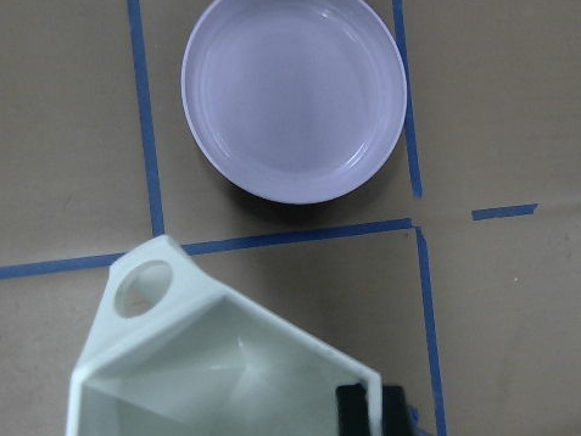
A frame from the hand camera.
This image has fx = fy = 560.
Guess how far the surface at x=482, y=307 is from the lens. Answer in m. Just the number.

0.537

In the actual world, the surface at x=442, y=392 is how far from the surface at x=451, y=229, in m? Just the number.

0.156

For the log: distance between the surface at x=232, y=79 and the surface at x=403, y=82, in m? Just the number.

0.152

